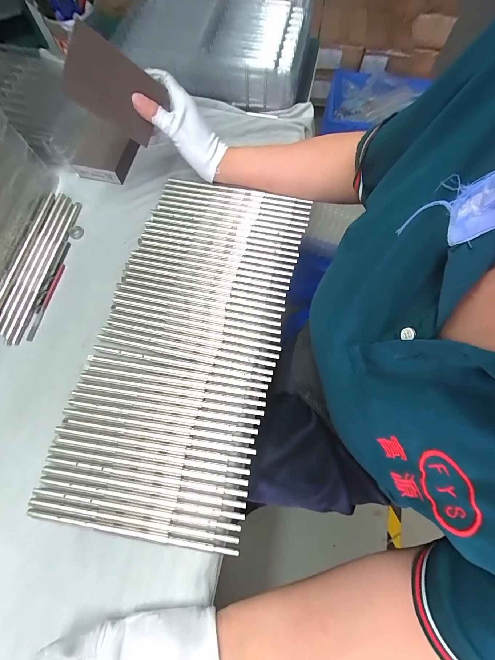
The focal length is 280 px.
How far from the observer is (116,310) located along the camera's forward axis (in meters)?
0.350

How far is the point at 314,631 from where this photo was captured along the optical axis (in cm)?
23.1

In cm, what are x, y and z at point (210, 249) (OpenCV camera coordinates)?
(-4.9, -10.7, 37.2)

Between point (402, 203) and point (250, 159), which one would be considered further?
point (250, 159)

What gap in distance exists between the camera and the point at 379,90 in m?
1.190

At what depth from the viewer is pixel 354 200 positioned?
1.256ft

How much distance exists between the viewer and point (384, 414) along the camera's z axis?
208 mm

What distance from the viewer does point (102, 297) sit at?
35.9 cm

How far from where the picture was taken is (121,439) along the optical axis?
11.86 inches

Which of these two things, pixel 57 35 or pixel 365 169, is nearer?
pixel 365 169

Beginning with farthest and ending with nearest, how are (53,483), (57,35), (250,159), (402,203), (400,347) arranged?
(57,35), (250,159), (53,483), (402,203), (400,347)

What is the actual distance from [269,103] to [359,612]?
2.055 feet

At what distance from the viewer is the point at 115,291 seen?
1.177ft

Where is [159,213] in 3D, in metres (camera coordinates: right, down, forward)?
(-0.123, -0.163, 0.392)

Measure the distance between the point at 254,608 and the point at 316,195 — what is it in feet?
1.497

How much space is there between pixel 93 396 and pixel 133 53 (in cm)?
50.8

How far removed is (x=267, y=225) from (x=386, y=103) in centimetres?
113.3

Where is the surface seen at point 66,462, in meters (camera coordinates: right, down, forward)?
(-0.190, 0.140, 0.295)

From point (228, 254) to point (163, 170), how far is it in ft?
0.578

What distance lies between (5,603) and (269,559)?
780 millimetres

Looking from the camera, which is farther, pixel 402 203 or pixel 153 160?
pixel 153 160

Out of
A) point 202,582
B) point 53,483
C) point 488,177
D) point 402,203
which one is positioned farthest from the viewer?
point 53,483

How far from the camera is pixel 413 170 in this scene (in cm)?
21.9
